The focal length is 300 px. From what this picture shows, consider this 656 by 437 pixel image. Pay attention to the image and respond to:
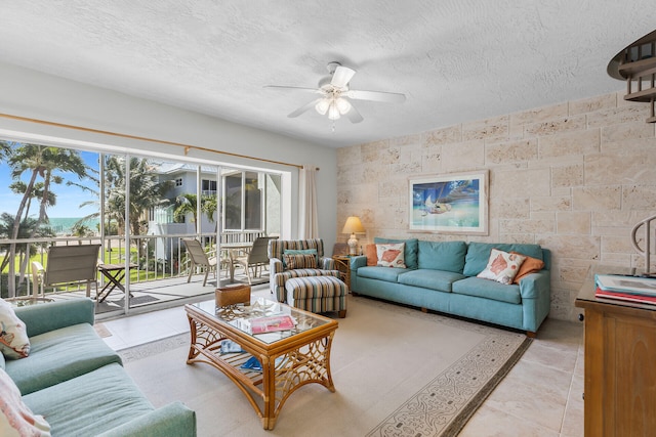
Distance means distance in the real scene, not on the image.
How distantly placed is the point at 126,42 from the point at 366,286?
12.2 feet

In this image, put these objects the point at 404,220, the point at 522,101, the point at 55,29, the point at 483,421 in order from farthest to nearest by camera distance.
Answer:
the point at 404,220
the point at 522,101
the point at 55,29
the point at 483,421

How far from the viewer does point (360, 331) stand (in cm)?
316

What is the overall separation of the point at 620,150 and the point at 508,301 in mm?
1940

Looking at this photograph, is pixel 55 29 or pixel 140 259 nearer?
pixel 55 29

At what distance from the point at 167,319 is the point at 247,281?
1686mm

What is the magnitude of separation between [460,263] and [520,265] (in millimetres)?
777

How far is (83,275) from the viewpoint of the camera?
3.49 metres

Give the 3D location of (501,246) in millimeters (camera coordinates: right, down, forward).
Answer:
(2141, 341, 3723)

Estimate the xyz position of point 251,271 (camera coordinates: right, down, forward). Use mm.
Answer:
(-1400, 977, 5539)

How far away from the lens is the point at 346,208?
5699mm

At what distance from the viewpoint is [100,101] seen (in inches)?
124

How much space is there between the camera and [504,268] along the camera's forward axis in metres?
3.33

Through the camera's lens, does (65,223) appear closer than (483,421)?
No

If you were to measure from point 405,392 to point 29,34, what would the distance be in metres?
3.74

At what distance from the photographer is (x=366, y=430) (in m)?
1.70

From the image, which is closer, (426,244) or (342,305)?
(342,305)

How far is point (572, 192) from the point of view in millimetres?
3391

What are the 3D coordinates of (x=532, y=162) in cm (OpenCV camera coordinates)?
(248, -68, 366)

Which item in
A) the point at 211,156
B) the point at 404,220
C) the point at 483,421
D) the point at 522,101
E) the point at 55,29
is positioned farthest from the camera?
the point at 404,220

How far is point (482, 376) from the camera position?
2291 mm

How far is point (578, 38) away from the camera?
2.21 m

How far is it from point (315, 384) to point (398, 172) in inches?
141
